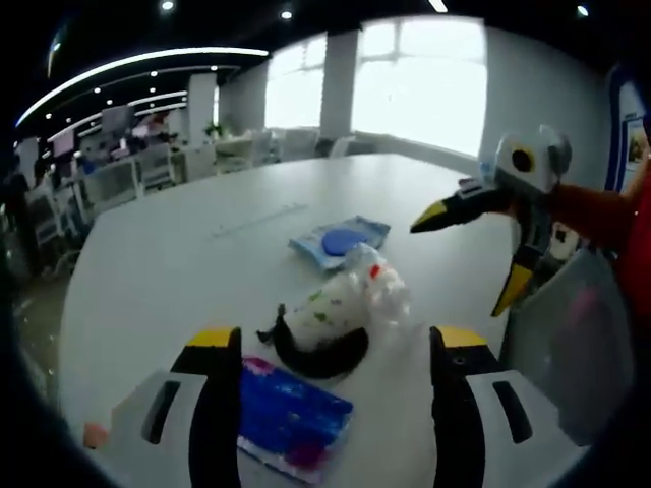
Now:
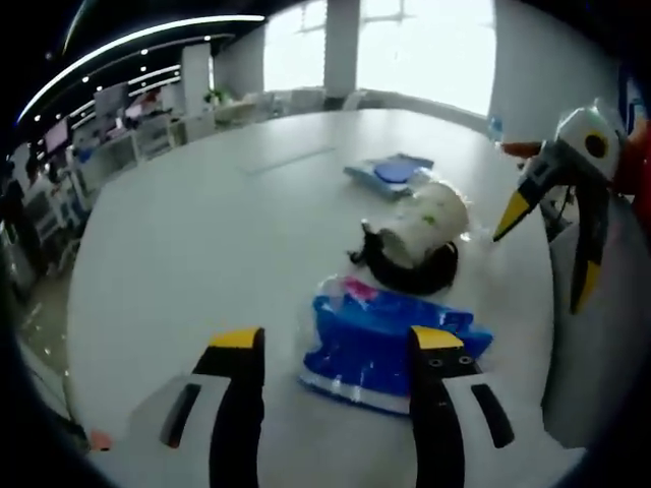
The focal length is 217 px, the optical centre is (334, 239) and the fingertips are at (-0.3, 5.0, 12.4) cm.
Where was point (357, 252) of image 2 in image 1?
[266, 333]
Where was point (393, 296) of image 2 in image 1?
[283, 376]
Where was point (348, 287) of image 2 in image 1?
[249, 363]
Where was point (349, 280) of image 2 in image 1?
[251, 357]
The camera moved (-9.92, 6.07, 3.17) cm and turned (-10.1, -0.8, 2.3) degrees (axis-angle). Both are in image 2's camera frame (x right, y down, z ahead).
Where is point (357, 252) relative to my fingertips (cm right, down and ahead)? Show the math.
Same point in image 1: (266, 333)
Lens distortion: too large to triangulate
Depth by eye ≈ 22.4 cm
Right of the camera = (x - centre x) × depth / focal length = (357 - 334) × 22.4 / 217 = 2.4 cm
Down from the camera = (y - centre y) × depth / focal length = (252 - 239) × 22.4 / 217 = 1.3 cm
Offset = (right, down, depth) - fingertips = (2.4, 1.3, 22.4) - (-0.3, 5.0, 12.4) = (2.7, -3.7, 10.0) cm
Between the fingers? no
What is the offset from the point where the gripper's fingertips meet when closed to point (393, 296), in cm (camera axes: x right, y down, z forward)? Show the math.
Same point in image 1: (283, 376)
Lens distortion: too large to triangulate
Depth by eye ≈ 18.4 cm
Right of the camera ≈ 5.3 cm
Down from the camera ≈ 5.1 cm
Offset = (right, down, depth) - fingertips = (5.3, 5.1, 18.4) - (-0.3, 5.0, 12.4) = (5.6, 0.1, 6.0) cm
Between the fingers? no
